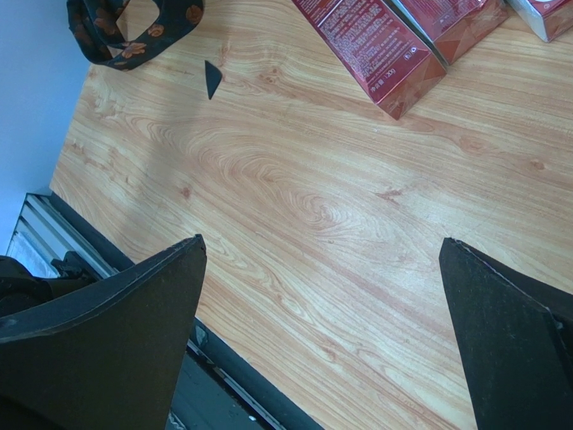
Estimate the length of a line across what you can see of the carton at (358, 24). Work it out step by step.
True size ≈ 5.4 cm
Endpoints: (332, 49), (383, 2)
Size in the image = √((383 − 332)² + (49 − 2)²) = 69 px
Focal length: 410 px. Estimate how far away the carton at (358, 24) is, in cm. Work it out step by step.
Distance from the camera = focal length × true size ÷ size in the image = 410 × 5.4 ÷ 69 = 32.1 cm
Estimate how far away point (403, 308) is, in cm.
32.1
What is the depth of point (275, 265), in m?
0.397
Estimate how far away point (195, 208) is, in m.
0.474
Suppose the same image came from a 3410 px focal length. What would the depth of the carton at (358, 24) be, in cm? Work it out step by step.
Distance from the camera = focal length × true size ÷ size in the image = 3410 × 5.4 ÷ 69 = 266.9 cm
